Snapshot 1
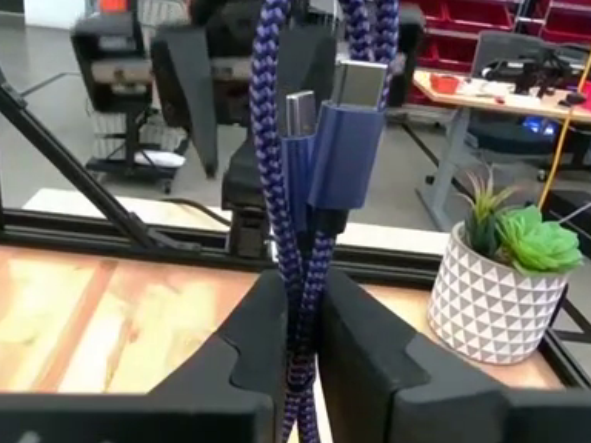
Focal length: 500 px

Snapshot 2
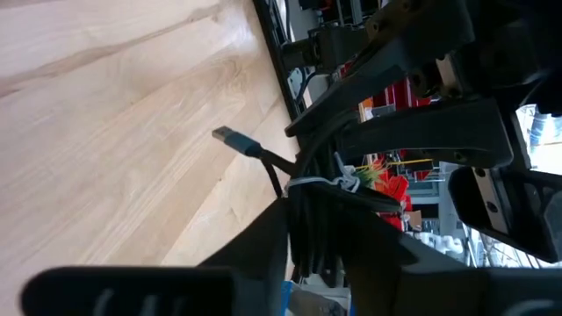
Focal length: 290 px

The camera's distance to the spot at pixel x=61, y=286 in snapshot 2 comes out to 4 cm.
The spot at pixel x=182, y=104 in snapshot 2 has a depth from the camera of 33 cm.
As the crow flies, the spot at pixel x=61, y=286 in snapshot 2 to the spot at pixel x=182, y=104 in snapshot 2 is 32 cm.
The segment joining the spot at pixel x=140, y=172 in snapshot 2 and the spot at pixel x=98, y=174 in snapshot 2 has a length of 4 cm.
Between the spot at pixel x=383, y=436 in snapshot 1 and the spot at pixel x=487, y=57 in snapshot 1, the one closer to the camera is the spot at pixel x=383, y=436 in snapshot 1.
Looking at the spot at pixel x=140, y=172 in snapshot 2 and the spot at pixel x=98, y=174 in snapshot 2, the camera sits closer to the spot at pixel x=98, y=174 in snapshot 2.
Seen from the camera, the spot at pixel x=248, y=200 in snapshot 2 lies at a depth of 45 cm.
